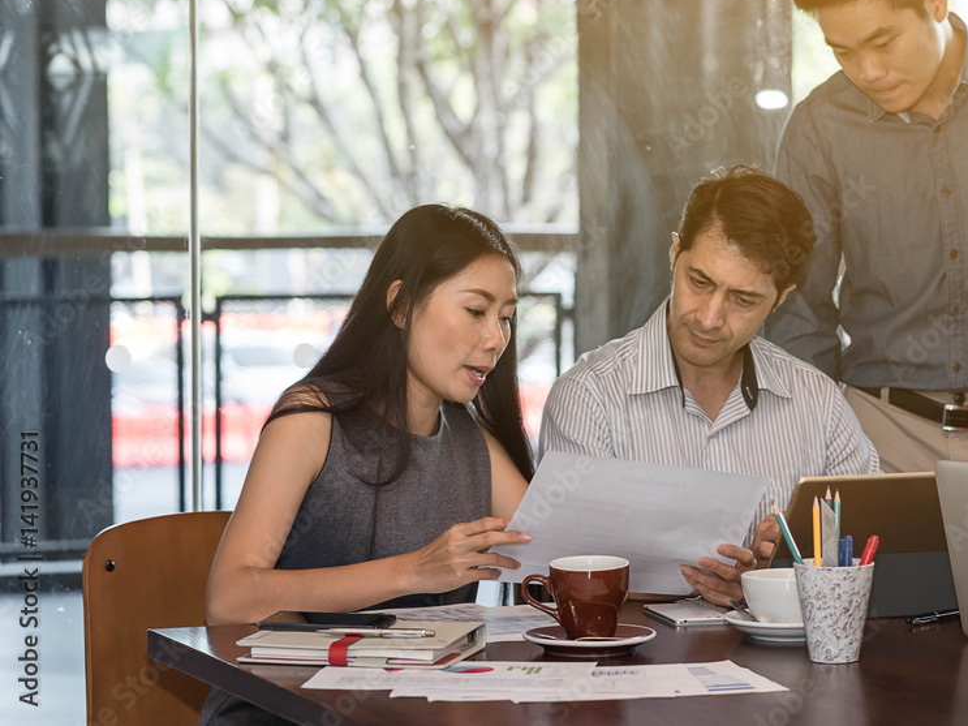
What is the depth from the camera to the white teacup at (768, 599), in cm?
366.3
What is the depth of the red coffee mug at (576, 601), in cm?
361.2
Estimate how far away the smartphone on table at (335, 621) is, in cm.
362.7
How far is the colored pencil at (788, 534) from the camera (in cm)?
361.2
